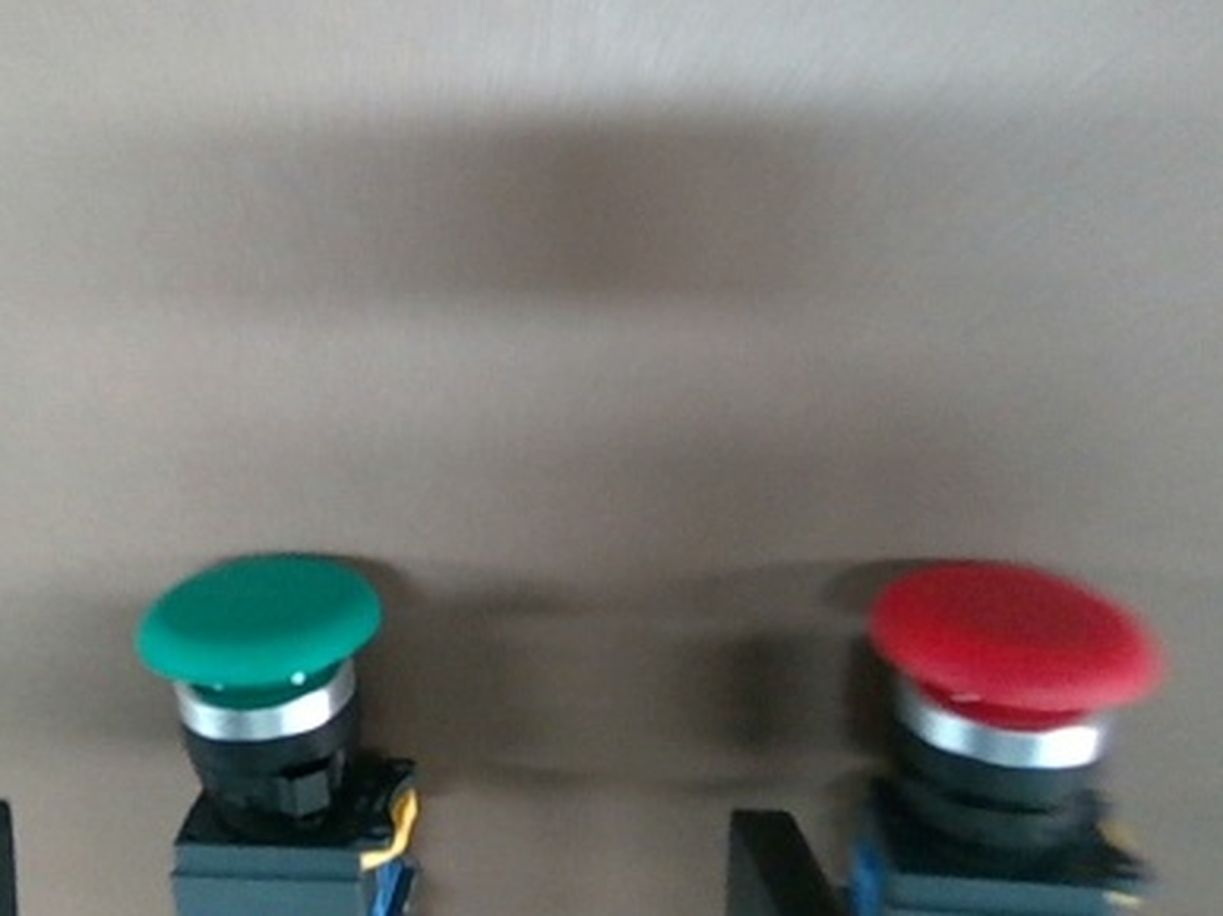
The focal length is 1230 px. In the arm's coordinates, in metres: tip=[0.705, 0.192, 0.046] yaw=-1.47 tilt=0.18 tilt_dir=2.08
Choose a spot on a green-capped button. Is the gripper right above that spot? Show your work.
Green-capped button: pixel (270, 791)
Spot straight below the gripper: (450, 675)
Error right in the image ~ -0.024 m
Error up in the image ~ -0.009 m
Image right, in the arm's axes = (cos(yaw), sin(yaw)) = (cos(-1.47), sin(-1.47)) = (0.101, -0.995)
Image up, in the arm's axes = (-sin(yaw), cos(yaw)) = (0.995, 0.101)
Move = error right * image right + error up * image up = -0.024 * (0.101, -0.995) + (-0.009) * (0.995, 0.101) = (-0.011, 0.023) m
New position = tip + move = (0.705, 0.192) + (-0.011, 0.023) = (0.694, 0.215) m
Length of the move = sqrt((-0.011)**2 + 0.023**2) = 0.025 m
Lined up (within 0.02 m)? 0.025 >= 0.02, so no
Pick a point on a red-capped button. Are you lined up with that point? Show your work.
Red-capped button: pixel (1009, 712)
Spot straight below the gripper: (450, 675)
Error right in the image ~ 0.086 m
Error up in the image ~ 0.010 m, ignoring height (the point only appears below the landing spot because of the viewpoint)
Image right, in the arm's axes = (cos(yaw), sin(yaw)) = (cos(-1.47), sin(-1.47)) = (0.101, -0.995)
Image up, in the arm's axes = (-sin(yaw), cos(yaw)) = (0.995, 0.101)
Move = error right * image right + error up * image up = 0.086 * (0.101, -0.995) + 0.010 * (0.995, 0.101) = (0.019, -0.085) m
New position = tip + move = (0.705, 0.192) + (0.019, -0.085) = (0.724, 0.107) m
Length of the move = sqrt(0.019**2 + (-0.085)**2) = 0.087 m
Lined up (within 0.02 m)? 0.087 >= 0.02, so no
